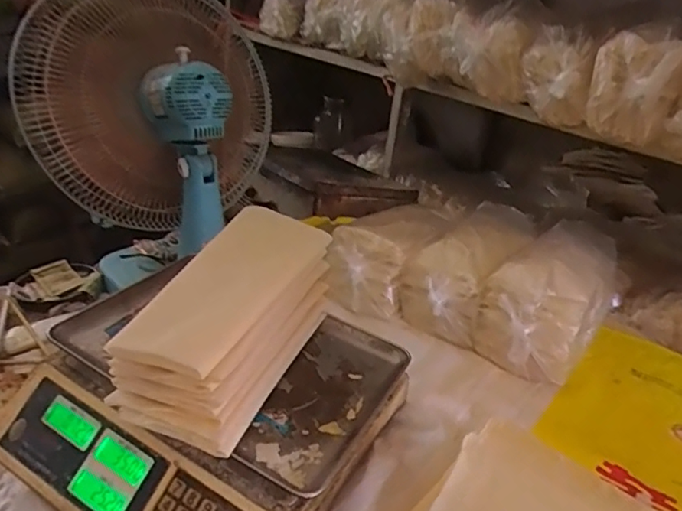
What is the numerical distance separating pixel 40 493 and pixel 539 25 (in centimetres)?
90.3

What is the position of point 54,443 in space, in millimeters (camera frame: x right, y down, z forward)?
(-280, 184, 511)

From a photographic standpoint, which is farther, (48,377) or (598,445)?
(598,445)

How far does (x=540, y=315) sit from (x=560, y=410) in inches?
4.83

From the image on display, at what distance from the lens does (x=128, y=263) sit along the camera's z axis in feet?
2.99

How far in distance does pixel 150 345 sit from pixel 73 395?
0.530ft

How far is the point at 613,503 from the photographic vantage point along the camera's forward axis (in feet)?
1.83

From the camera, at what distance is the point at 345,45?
1175 millimetres

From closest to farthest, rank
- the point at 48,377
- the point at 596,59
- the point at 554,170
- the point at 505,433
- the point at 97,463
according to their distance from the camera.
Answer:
the point at 97,463 → the point at 48,377 → the point at 505,433 → the point at 596,59 → the point at 554,170

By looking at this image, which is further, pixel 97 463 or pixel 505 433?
pixel 505 433

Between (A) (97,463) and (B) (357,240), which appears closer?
(A) (97,463)

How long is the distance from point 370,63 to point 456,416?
2.651 feet

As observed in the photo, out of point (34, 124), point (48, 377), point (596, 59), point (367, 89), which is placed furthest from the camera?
point (367, 89)

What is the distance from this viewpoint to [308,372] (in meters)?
0.57

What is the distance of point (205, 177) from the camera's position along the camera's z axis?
80.6 cm

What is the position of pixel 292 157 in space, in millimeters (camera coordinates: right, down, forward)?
(-109, -217, 1166)

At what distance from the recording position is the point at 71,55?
74.7cm

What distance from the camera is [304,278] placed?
1.895 feet

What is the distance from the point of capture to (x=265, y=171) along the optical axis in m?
1.03

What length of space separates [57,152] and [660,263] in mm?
1049

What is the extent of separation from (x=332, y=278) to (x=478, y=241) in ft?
0.78

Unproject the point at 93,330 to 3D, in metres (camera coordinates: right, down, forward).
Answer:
(-0.270, 0.082, 0.571)

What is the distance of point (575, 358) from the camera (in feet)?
2.40
